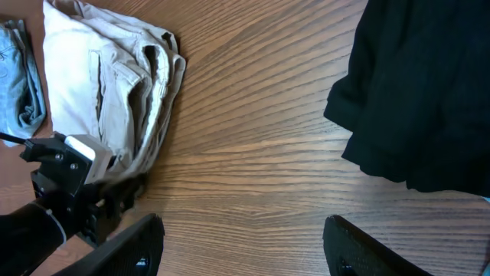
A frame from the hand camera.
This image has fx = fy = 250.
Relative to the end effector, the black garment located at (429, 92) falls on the right.
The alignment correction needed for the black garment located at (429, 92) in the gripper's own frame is 4.7 inches to the right and 1.3 inches up.
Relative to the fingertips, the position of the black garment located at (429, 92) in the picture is higher.
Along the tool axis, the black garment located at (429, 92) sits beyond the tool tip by 3.3 inches.
